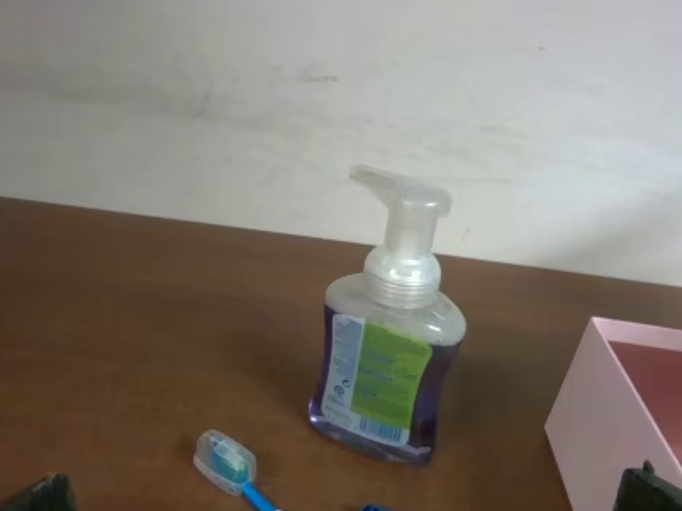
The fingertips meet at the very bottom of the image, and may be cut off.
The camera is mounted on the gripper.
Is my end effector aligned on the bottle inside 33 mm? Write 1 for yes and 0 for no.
0
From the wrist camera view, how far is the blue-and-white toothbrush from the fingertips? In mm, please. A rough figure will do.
Around 223 mm, I'd say.
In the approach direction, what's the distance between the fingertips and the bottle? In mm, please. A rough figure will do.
I'd say 186 mm.
